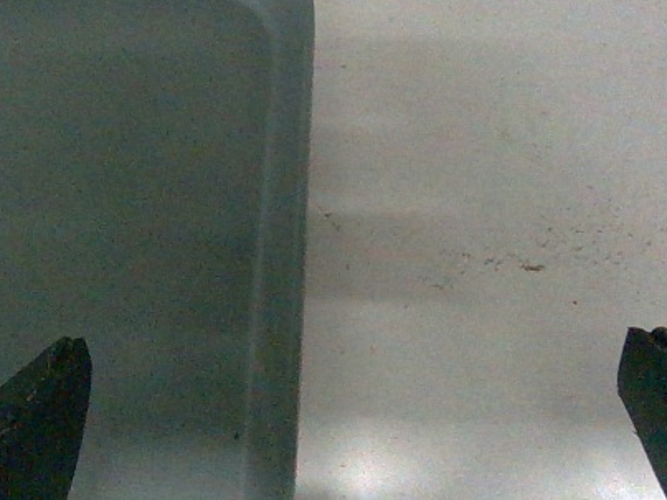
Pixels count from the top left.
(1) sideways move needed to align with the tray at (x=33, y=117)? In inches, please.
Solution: Left 2.9 inches.
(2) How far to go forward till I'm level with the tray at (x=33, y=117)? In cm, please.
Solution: Approx. 7.1 centimeters.
